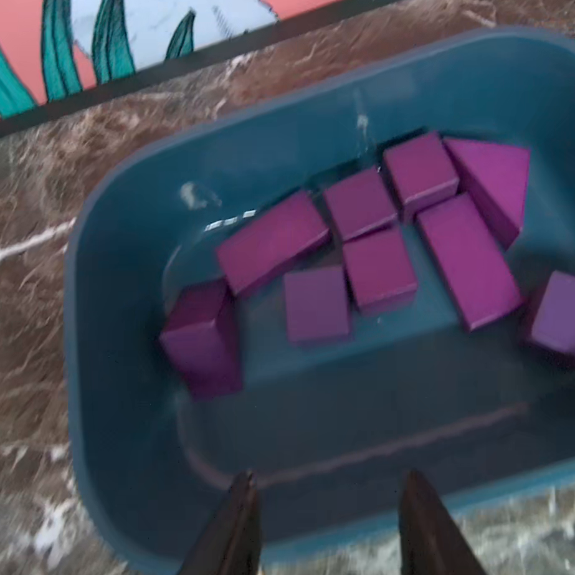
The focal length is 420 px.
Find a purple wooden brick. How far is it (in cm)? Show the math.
Location: (471, 264)
Endpoints: (443, 202), (497, 319)
Apparent span = √((497 − 443)² + (319 − 202)²) = 129 px
Physical span ≈ 5.9 cm
Distance = focal length × physical span ÷ apparent span = 420 × 5.9 ÷ 129 = 19.2 cm
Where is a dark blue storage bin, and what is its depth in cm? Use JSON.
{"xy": [438, 399], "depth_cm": 19.9}
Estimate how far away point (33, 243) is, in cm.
26.9
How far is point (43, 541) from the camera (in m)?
0.215
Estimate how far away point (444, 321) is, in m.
0.210
